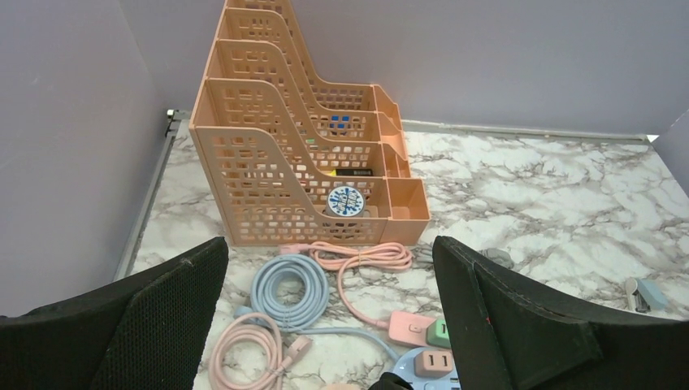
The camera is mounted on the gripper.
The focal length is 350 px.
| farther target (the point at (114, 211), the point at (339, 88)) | point at (339, 88) |
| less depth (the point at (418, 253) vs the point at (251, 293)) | point at (251, 293) |
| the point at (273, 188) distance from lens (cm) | 47 |
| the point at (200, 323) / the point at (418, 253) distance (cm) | 52 |
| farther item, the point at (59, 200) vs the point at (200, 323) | point at (59, 200) |
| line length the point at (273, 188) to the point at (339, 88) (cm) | 34 |
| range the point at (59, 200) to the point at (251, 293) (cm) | 28 |
